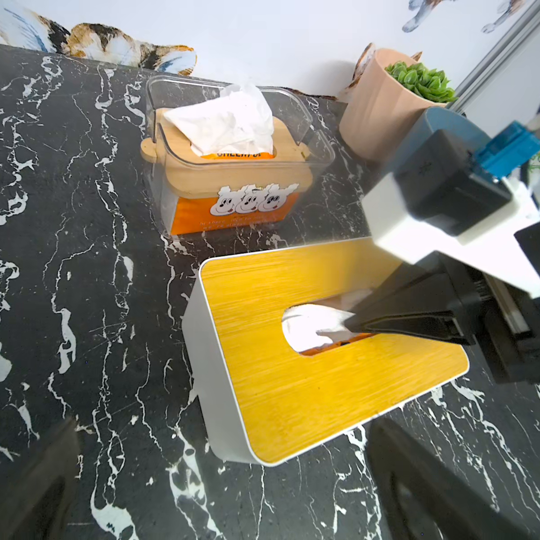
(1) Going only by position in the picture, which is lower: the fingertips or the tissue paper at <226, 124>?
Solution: The fingertips.
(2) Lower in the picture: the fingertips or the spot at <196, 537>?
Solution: The spot at <196, 537>.
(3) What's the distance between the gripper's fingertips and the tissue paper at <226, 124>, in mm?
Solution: Approx. 250 mm.
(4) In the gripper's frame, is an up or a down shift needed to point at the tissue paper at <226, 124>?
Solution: Up.
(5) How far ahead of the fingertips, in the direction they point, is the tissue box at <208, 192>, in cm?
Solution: Approx. 22 cm.
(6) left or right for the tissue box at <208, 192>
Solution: Left.
